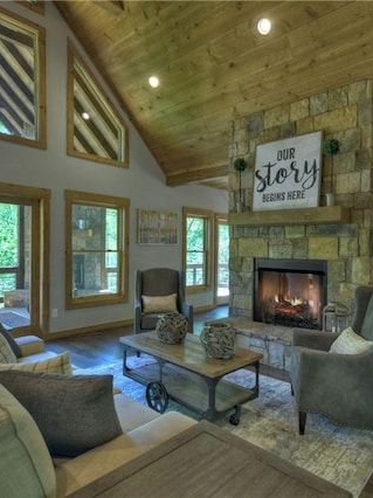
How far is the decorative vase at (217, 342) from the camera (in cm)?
265.2
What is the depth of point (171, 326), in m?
3.055
